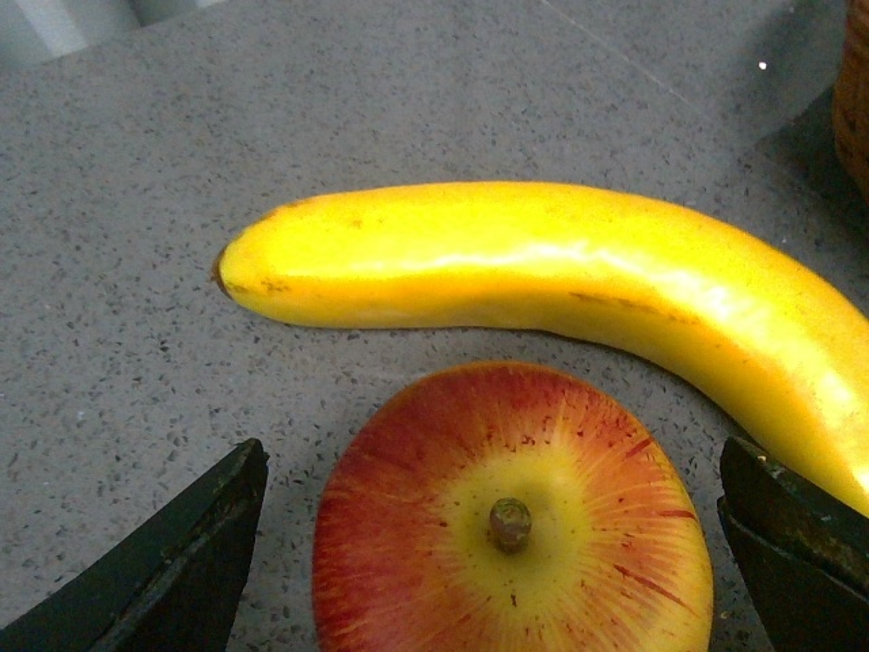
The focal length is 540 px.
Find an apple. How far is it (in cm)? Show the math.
Position in the image: (511, 523)
Endpoints: (319, 506), (693, 506)
Size in the image = 693 - 319 = 374 px
Actual size ~ 5.9 cm
Distance = focal length * actual size / size in the image = 540 * 5.9 / 374 = 8.5 cm
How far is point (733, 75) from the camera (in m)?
0.231
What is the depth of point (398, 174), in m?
0.205
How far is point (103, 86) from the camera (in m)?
0.243
